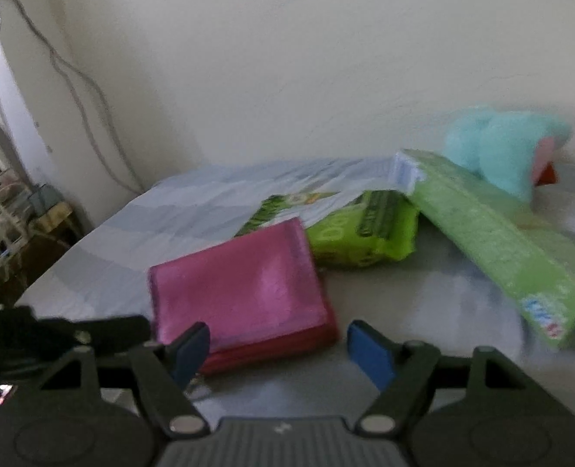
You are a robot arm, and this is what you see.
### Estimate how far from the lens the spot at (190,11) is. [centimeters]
Around 34.4 centimeters.

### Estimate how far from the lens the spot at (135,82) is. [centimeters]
Around 49.5 centimeters.

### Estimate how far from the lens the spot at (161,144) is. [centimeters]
Around 56.5 centimeters.

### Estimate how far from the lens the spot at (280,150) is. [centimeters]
Around 42.5 centimeters.

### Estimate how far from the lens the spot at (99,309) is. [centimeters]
Around 27.6 centimeters.

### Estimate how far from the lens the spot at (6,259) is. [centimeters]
Around 51.9 centimeters.

